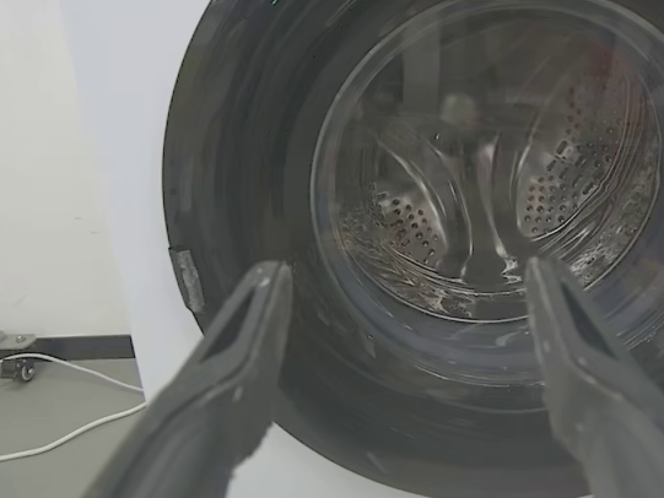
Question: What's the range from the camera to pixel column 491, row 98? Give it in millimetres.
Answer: 438 mm

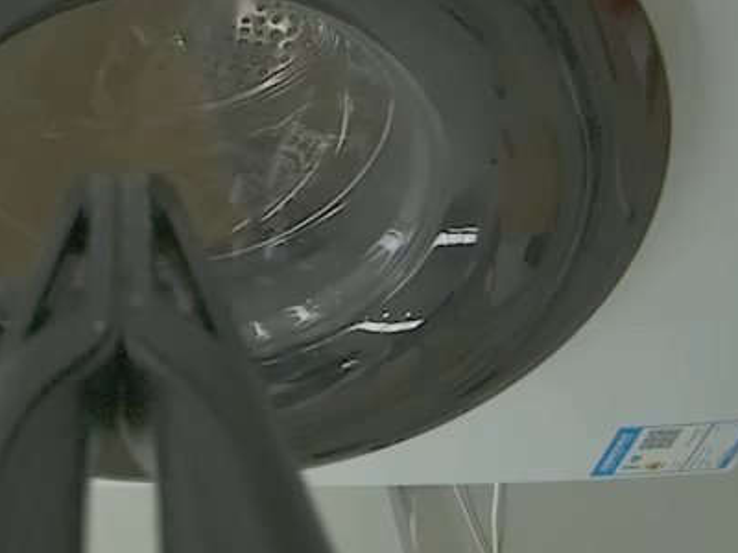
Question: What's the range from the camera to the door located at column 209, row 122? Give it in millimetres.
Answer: 534 mm

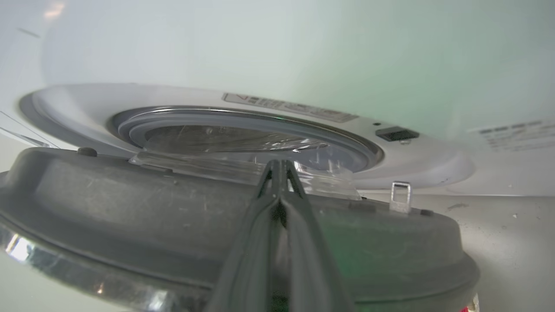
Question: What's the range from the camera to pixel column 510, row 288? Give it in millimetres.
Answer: 394 mm

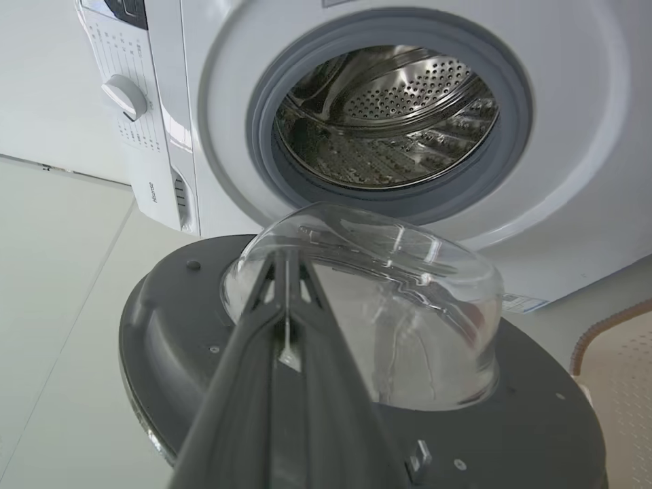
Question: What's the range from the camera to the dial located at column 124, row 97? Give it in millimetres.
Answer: 373 mm

